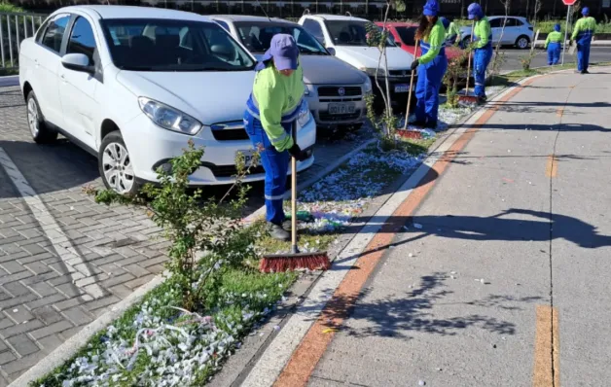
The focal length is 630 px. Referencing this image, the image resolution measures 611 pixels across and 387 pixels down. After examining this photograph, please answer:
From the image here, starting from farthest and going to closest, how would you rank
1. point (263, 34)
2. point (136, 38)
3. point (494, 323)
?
1. point (263, 34)
2. point (136, 38)
3. point (494, 323)

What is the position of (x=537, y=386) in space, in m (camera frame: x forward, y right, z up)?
(3.33, 1.23, -1.02)

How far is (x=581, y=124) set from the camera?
10.7 meters

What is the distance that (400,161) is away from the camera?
7.83 m

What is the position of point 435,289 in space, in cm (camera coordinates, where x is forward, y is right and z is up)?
(444, 92, -68)

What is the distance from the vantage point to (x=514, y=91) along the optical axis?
1467cm

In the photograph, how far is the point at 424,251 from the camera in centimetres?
512

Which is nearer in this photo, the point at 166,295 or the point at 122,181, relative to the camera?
the point at 166,295

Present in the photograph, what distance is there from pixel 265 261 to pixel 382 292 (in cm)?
89

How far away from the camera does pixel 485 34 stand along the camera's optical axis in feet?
39.2

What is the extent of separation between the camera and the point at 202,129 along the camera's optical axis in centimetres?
573

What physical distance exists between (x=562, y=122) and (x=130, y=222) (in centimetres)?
807

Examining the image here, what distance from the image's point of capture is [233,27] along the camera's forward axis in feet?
32.8

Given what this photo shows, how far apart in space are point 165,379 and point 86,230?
255cm

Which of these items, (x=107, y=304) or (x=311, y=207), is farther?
(x=311, y=207)

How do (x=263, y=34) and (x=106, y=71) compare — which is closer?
(x=106, y=71)

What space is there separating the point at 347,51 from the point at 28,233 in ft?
24.0

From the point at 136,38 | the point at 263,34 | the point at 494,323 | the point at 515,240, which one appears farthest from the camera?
the point at 263,34

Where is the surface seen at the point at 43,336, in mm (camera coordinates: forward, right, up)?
(3805, -1585, -867)

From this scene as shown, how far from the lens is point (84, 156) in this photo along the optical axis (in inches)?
312

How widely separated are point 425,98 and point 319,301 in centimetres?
620

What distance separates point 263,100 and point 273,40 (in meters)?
0.44

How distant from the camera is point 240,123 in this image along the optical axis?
5.90 metres
